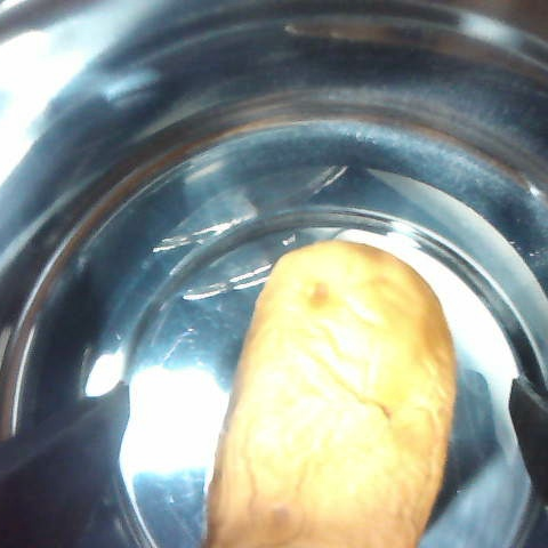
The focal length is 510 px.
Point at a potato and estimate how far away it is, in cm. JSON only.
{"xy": [331, 451], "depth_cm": 9.9}
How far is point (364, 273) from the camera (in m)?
0.11
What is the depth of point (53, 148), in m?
0.10
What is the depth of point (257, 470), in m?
0.10
